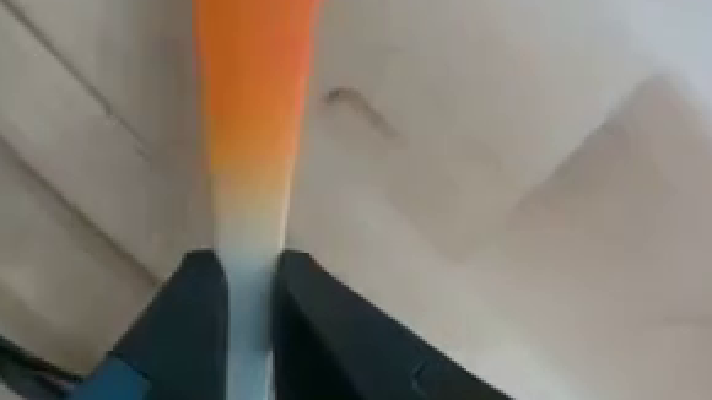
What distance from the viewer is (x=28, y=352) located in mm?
117

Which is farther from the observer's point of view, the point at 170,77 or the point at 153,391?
the point at 170,77

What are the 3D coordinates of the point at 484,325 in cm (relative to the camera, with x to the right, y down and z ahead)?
(2.0, 2.0, 13.5)

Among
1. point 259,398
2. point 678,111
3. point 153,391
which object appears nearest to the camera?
point 153,391

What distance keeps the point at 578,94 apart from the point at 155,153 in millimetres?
66

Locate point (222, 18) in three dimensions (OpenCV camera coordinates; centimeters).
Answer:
(-1.9, -2.6, 11.2)

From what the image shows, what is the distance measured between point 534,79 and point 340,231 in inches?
1.49

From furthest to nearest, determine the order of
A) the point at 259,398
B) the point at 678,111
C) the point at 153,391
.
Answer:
the point at 678,111, the point at 259,398, the point at 153,391

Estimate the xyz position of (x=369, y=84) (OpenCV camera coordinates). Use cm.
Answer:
(0.2, -1.8, 12.3)

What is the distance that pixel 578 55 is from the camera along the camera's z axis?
13.1cm

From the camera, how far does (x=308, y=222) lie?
0.409 feet

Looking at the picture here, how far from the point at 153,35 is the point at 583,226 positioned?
7.4 centimetres

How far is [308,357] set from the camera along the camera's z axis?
0.278 feet

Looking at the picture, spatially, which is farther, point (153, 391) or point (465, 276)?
point (465, 276)

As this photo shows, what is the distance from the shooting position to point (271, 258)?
0.115 meters

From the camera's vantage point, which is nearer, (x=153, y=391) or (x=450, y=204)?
(x=153, y=391)

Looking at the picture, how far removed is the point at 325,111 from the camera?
122 mm

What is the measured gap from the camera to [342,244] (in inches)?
4.98

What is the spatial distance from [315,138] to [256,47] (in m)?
0.018

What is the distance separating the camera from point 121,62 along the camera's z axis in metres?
0.114

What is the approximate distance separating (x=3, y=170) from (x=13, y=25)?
2.2cm

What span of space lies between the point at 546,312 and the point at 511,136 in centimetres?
2.9

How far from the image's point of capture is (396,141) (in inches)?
4.96
